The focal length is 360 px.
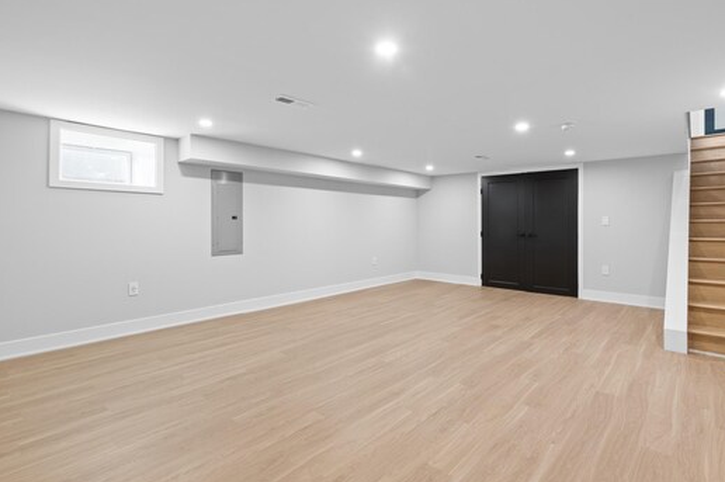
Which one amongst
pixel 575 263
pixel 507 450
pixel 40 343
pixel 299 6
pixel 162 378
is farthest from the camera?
pixel 575 263

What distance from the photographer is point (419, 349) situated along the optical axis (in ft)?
11.9

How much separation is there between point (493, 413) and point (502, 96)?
7.81 ft

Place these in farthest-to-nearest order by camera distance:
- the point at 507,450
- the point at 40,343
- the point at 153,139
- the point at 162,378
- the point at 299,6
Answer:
the point at 153,139
the point at 40,343
the point at 162,378
the point at 507,450
the point at 299,6

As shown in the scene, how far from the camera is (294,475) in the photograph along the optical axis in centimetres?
187

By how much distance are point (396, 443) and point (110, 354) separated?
2.98m

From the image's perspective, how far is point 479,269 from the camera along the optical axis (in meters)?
7.20

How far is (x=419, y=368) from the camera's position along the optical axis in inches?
124

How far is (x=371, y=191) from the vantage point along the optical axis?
23.4 feet

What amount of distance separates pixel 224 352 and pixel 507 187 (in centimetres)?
556

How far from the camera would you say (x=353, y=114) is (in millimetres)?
3422

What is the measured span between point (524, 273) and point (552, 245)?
732 mm

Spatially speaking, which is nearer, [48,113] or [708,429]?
[708,429]

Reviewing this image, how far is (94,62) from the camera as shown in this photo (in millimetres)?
2379

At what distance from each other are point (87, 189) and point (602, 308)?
670cm

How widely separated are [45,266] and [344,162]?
3.94m

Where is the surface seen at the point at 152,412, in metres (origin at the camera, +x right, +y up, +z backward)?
(-1.38, -1.13, -2.54)

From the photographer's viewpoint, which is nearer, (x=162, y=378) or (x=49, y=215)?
(x=162, y=378)

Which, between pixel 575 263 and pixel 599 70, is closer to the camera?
pixel 599 70

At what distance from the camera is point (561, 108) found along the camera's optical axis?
10.2 ft

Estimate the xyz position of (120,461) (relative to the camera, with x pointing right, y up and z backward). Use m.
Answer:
(-1.26, -1.15, -2.05)

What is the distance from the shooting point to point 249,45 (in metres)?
2.11

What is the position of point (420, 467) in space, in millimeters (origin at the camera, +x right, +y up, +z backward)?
(307, -1148, -1899)
